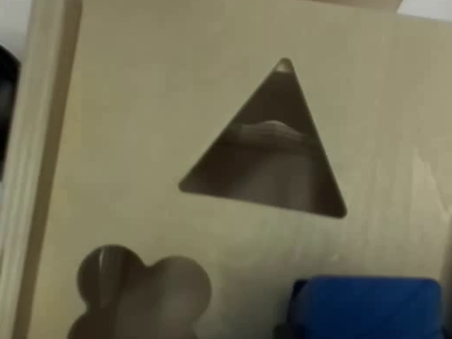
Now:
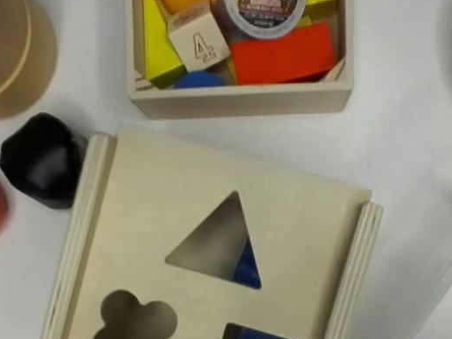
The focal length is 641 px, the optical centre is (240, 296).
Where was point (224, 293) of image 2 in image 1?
[285, 230]
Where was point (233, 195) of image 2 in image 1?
[283, 65]
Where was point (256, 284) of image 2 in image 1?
[338, 210]
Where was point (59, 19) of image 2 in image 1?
out of view
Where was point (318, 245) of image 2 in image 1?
[438, 136]
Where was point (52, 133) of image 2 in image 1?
out of view
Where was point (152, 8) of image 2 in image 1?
out of view
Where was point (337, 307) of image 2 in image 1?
out of view
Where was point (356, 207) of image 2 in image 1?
out of view
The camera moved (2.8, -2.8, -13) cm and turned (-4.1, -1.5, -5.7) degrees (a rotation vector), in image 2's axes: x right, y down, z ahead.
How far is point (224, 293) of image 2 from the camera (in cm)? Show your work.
In image 1: (285, 230)
Lens distortion: small
Corrected for the turn = (285, 230) rotated by (4.1, 1.5, 5.7) degrees = (311, 189)
Disparity in y = 189 - 293 = -104 px
Pixels from centre = 189 - 296 = -107 px
Depth = (focal length * move down - pixels from centre * move ahead) / disparity = (641 * (-2.8) - (-107) * (-13)) / (-104) = (-1794.8 - 1391) / (-104) = -3185.8 / (-104) = 30.6 cm
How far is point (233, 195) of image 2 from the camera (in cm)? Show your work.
In image 1: (283, 65)
Lens distortion: small
Corrected for the turn = (283, 65) rotated by (4.1, 1.5, 5.7) degrees = (327, 18)
Disparity in y = 18 - 195 = -177 px
Pixels from centre = 18 - 296 = -278 px
Depth = (focal length * move down - pixels from centre * move ahead) / disparity = (641 * (-2.8) - (-278) * (-13)) / (-177) = (-1794.8 - 3614) / (-177) = -5408.8 / (-177) = 30.6 cm
